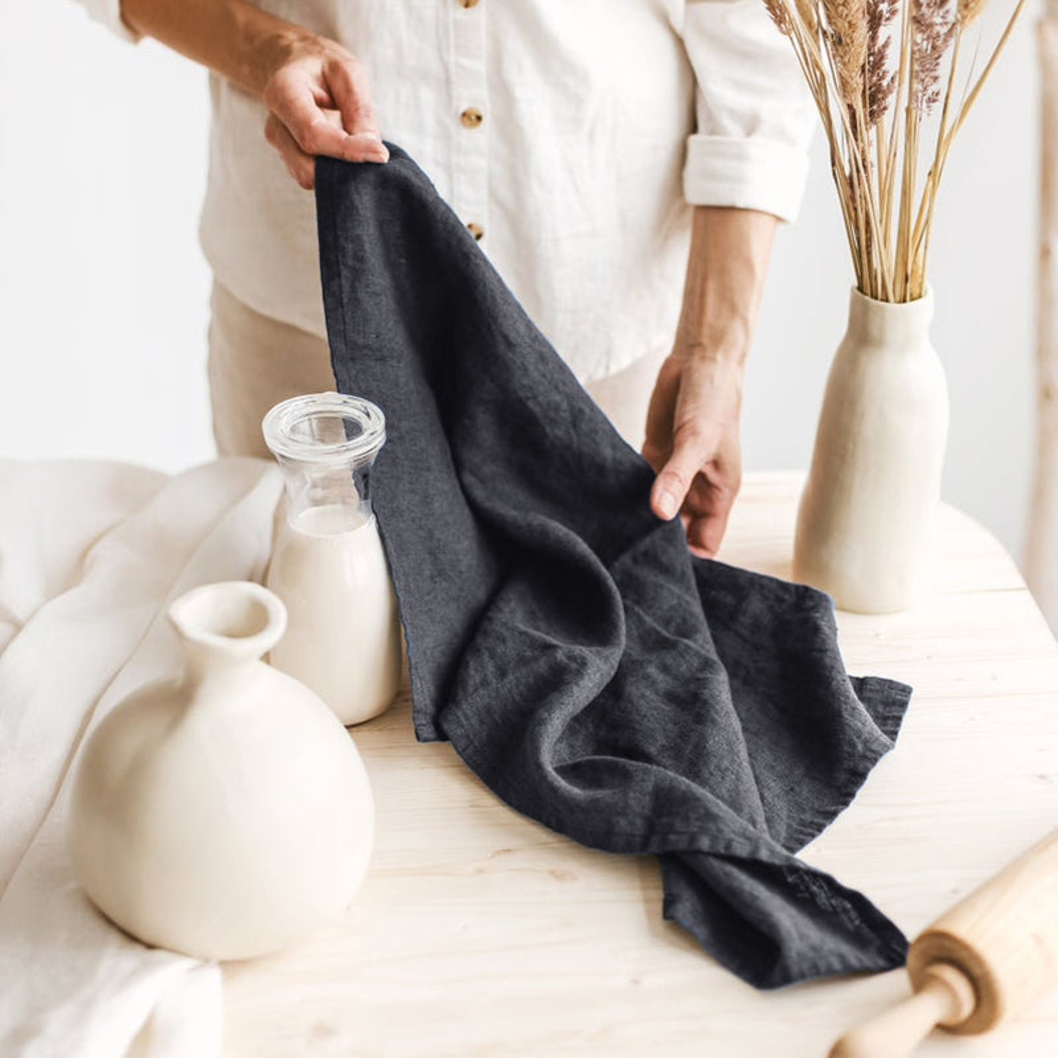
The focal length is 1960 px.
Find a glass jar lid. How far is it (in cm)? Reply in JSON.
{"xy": [325, 429], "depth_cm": 109.9}
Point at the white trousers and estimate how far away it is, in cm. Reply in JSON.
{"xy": [307, 368], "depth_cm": 146.7}
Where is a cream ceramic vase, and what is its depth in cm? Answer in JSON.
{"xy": [222, 795], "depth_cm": 91.5}
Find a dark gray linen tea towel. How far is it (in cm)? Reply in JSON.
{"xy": [594, 607], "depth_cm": 116.3}
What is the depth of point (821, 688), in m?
1.118
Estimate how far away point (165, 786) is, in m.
0.913
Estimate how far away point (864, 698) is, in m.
1.132
